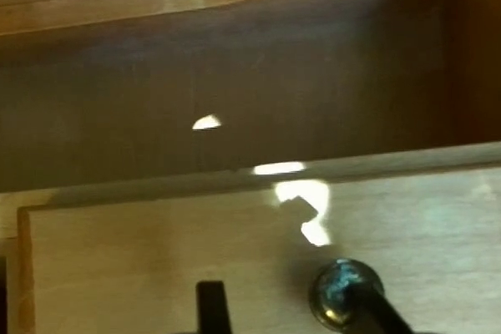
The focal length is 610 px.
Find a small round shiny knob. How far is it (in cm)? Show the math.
Position in the image: (346, 273)
Endpoints: (314, 314), (369, 266)
Size in pixels = √((369 − 314)² + (314 − 266)²) = 73 px
Real size ≈ 2.1 cm
Depth = focal length × real size / size in pixels = 610 × 2.1 / 73 = 17.5 cm
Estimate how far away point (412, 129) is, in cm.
35.7
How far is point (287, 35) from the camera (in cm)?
38.2
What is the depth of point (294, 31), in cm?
38.1
